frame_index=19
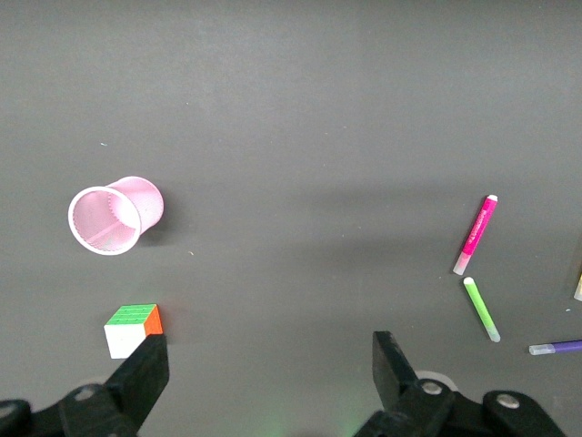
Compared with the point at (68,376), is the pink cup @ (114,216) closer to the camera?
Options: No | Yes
Yes
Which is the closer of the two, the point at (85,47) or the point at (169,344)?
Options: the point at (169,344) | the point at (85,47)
the point at (85,47)
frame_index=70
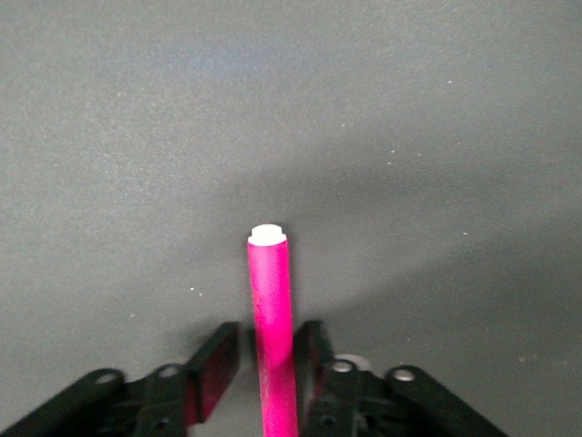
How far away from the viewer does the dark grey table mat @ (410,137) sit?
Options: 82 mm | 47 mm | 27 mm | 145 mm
145 mm
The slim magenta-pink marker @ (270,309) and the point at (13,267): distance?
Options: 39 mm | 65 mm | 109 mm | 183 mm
109 mm
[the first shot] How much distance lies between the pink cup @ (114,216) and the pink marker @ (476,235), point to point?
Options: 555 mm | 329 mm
555 mm
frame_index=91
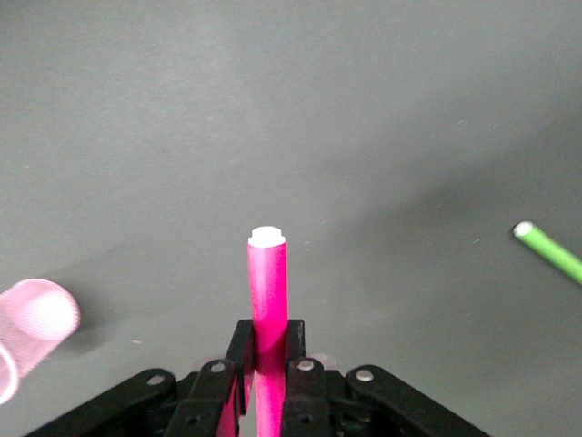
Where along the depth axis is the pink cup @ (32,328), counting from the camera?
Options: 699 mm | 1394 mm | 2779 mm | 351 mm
351 mm
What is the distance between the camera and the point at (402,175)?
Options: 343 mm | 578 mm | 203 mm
343 mm
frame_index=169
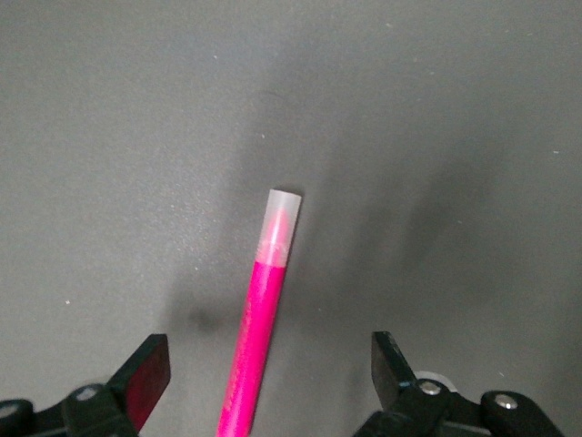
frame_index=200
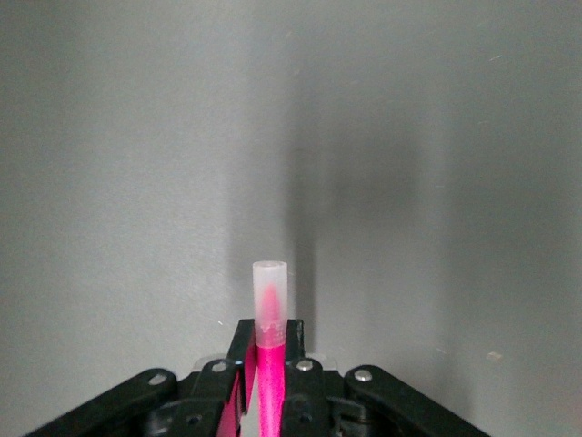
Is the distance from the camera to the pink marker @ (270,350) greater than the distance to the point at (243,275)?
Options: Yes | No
No
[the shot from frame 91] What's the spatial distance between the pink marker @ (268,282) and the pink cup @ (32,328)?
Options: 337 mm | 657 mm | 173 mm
337 mm
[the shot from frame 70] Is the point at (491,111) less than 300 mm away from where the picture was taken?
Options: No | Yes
Yes
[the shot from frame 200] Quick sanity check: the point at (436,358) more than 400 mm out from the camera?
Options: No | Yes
No
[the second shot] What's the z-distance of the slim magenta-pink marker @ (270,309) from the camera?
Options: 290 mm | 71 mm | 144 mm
144 mm
